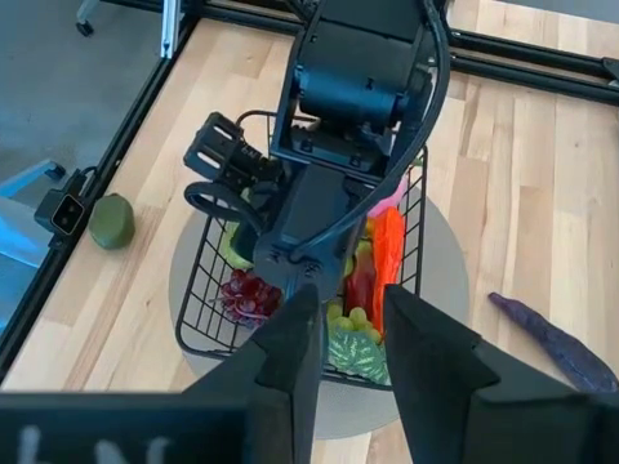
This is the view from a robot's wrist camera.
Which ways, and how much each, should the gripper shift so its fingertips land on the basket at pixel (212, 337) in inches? 4.8 to the left, 9.6 down and 13.1 forward
